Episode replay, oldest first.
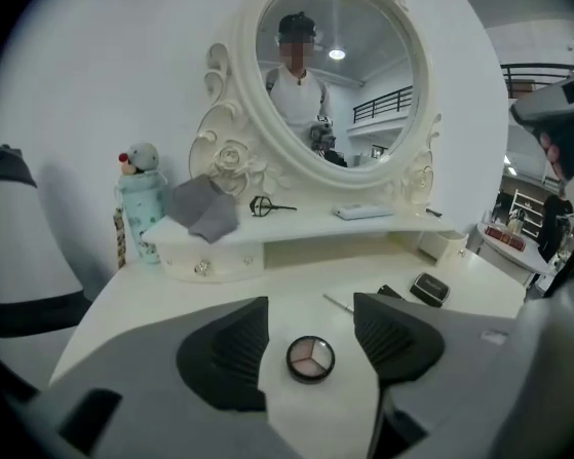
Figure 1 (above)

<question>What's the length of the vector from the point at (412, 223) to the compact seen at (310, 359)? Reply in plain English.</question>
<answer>The real-world distance between the point at (412, 223) and the compact seen at (310, 359) is approximately 0.342 m.</answer>
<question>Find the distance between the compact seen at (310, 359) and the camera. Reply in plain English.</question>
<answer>The compact seen at (310, 359) sits 0.138 m from the camera.</answer>
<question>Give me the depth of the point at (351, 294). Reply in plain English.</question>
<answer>The point at (351, 294) sits 0.231 m from the camera.</answer>
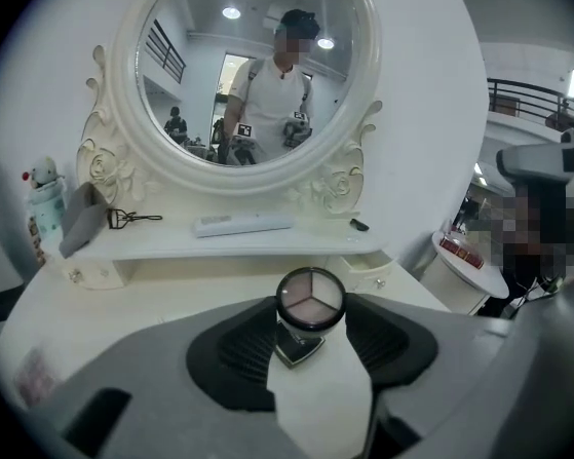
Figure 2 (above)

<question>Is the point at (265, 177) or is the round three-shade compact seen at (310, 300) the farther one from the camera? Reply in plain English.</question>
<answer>Of the point at (265, 177) and the round three-shade compact seen at (310, 300), the more distant from the viewpoint is the point at (265, 177).</answer>
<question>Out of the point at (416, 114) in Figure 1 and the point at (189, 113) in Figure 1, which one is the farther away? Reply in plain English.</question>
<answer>Given the point at (416, 114) in Figure 1 and the point at (189, 113) in Figure 1, the farther one from the lens is the point at (416, 114) in Figure 1.</answer>
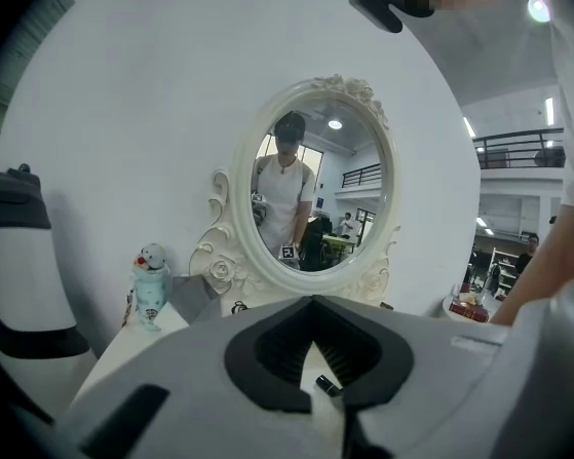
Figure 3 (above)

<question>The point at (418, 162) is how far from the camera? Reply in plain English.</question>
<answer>In this image, the depth of the point at (418, 162) is roughly 0.487 m.</answer>
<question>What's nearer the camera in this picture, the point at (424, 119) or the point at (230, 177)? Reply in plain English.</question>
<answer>Between the point at (424, 119) and the point at (230, 177), the lens is nearest to the point at (230, 177).</answer>
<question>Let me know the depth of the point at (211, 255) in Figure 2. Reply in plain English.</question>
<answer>Seen from the camera, the point at (211, 255) in Figure 2 lies at a depth of 0.227 m.</answer>
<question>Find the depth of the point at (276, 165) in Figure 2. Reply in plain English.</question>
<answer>The camera is separated from the point at (276, 165) in Figure 2 by 0.298 m.</answer>
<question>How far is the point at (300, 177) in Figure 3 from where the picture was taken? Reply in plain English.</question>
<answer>The z-distance from the camera to the point at (300, 177) in Figure 3 is 0.444 m.</answer>
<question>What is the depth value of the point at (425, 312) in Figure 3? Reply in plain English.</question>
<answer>The distance from the camera to the point at (425, 312) in Figure 3 is 0.753 m.</answer>
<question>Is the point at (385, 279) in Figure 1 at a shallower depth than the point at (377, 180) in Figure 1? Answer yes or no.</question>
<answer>Yes.</answer>
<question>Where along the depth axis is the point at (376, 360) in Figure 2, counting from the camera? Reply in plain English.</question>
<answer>The photo places the point at (376, 360) in Figure 2 at a depth of 0.059 m.</answer>
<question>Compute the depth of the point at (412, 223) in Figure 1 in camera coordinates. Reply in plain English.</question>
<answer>The distance between the camera and the point at (412, 223) in Figure 1 comes out to 0.289 m.</answer>
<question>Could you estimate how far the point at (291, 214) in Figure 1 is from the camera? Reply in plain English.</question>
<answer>The camera sees the point at (291, 214) in Figure 1 at a depth of 0.293 m.</answer>
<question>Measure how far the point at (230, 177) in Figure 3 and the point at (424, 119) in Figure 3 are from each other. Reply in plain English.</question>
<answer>The actual distance between the point at (230, 177) in Figure 3 and the point at (424, 119) in Figure 3 is close to 0.894 m.</answer>
